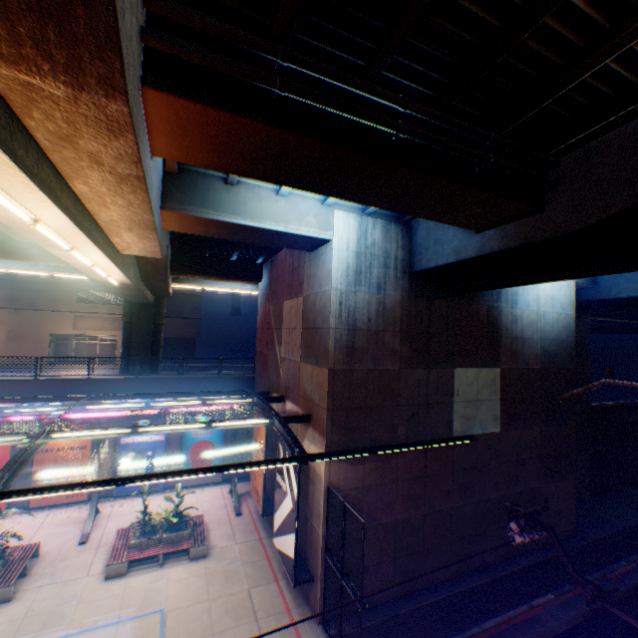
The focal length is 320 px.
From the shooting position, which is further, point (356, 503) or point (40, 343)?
point (40, 343)

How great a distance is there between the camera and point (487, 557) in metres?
14.8

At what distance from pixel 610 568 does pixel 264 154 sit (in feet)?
74.0

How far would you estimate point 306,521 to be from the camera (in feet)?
42.2

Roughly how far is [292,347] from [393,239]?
6858mm

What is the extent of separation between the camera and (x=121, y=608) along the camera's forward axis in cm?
1164

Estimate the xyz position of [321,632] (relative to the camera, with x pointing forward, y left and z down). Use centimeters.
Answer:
(1102, -9, 1083)

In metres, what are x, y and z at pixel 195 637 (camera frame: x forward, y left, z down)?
(10.66, 4.11, 10.64)

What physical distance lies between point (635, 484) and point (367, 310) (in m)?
27.6

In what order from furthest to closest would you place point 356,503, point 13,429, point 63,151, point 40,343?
1. point 40,343
2. point 13,429
3. point 356,503
4. point 63,151

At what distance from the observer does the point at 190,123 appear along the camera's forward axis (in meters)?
5.61

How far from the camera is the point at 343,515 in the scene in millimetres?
10508

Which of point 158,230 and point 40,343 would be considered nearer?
point 158,230

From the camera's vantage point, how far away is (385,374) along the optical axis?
42.1ft

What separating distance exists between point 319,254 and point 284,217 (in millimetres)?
2428

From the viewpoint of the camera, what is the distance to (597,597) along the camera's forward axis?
20.3 ft

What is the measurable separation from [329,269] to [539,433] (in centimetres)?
1417

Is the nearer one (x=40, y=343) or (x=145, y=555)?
(x=145, y=555)

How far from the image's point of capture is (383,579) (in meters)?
12.5

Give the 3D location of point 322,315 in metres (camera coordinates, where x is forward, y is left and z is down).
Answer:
(12.59, -0.14, -0.14)

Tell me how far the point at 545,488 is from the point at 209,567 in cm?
1685

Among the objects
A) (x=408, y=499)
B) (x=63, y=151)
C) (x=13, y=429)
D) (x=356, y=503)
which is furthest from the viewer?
(x=13, y=429)

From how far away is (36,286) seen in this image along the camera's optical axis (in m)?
34.2
